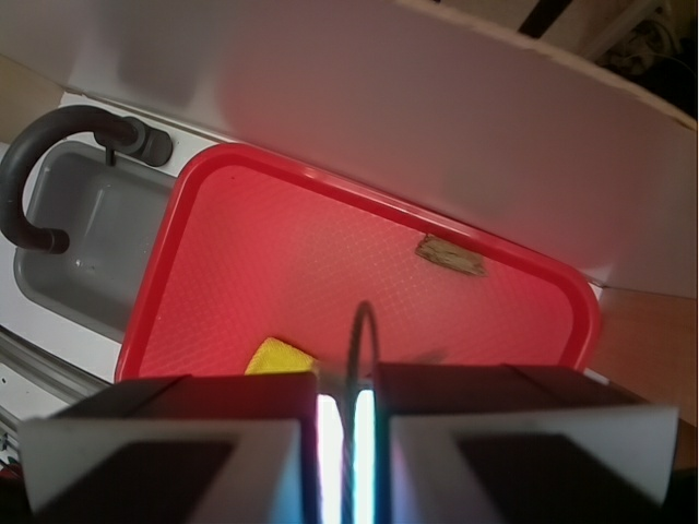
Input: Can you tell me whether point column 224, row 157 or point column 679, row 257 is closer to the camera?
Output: point column 679, row 257
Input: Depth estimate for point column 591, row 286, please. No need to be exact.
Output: about 325mm
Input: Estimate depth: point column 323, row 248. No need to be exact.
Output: about 341mm
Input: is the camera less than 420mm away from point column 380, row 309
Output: yes
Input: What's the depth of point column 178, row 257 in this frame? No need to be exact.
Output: about 350mm
